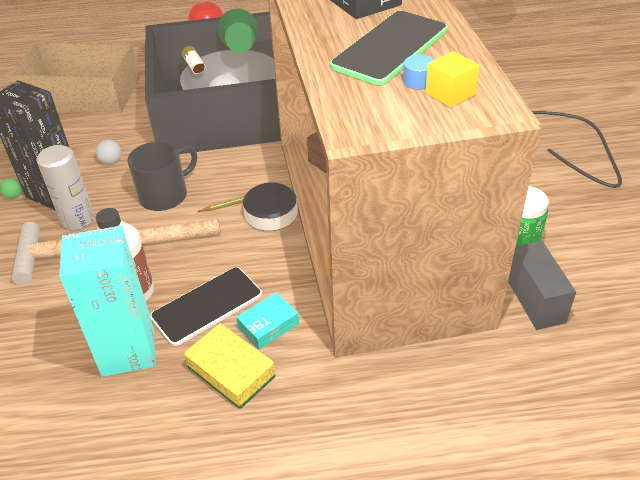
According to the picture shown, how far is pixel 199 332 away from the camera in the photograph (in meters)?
0.982

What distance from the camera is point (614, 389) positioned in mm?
898

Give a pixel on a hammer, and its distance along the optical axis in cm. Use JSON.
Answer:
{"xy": [52, 248], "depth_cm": 108.5}

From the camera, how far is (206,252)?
109.8 centimetres

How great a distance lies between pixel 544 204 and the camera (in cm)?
100.2

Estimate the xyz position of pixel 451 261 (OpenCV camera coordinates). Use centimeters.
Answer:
(15.7, 2.6, 85.9)

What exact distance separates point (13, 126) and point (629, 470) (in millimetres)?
956

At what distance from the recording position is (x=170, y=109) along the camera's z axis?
1.213 meters

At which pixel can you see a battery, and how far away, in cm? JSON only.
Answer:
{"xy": [193, 59], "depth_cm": 132.6}

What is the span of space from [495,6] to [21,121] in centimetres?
108.0

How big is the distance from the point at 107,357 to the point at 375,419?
0.347 m

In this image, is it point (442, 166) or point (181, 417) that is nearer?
point (442, 166)

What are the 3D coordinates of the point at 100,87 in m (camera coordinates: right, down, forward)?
(-0.410, -0.285, 1.342)

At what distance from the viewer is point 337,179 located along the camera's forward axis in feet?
2.421

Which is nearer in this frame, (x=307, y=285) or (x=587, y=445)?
(x=587, y=445)

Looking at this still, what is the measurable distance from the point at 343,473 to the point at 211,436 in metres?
0.167

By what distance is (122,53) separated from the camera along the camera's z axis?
4.684 feet

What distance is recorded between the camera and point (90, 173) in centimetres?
124.8

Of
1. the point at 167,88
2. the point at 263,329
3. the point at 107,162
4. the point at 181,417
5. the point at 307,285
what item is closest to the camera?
the point at 181,417
